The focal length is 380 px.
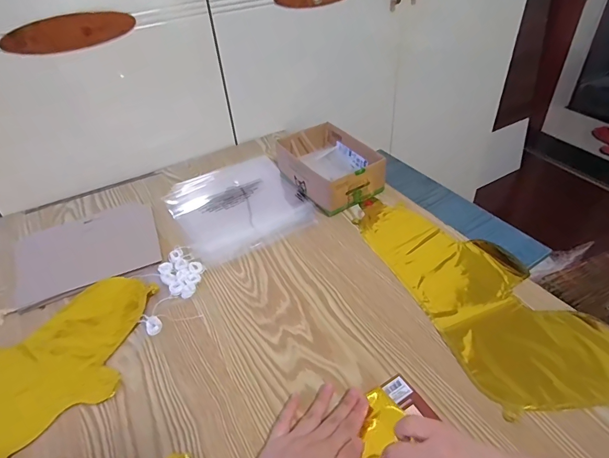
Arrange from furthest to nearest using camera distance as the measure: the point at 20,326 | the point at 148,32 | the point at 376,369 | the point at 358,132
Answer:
the point at 358,132 > the point at 148,32 > the point at 20,326 > the point at 376,369

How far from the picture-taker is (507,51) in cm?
125.2

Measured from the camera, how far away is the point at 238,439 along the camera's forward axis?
1.305 feet

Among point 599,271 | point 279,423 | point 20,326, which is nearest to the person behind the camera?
point 279,423

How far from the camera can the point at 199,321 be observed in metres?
0.510

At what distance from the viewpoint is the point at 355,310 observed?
508 mm

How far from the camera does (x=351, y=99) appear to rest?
99.5cm

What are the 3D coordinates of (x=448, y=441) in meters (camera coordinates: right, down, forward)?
(0.121, 0.177, 0.324)

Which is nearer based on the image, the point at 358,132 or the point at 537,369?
the point at 537,369

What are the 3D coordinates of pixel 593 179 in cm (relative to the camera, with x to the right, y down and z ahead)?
(157.7, -26.9, 205.5)

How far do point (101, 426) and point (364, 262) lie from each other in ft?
1.233

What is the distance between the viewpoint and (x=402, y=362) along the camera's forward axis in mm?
447

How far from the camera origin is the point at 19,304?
0.546 meters

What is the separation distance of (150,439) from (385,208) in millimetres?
465

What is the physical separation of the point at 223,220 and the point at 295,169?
155 millimetres

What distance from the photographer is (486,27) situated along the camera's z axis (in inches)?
47.70

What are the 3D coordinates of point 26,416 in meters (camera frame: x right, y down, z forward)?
(-0.302, 0.203, 0.430)

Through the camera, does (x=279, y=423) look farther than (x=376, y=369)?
No

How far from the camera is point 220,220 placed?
676 millimetres

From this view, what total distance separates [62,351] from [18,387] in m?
0.054

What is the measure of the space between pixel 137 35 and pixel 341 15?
460mm

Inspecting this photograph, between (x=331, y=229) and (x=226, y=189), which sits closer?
(x=331, y=229)

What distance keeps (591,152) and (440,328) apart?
245.4 cm
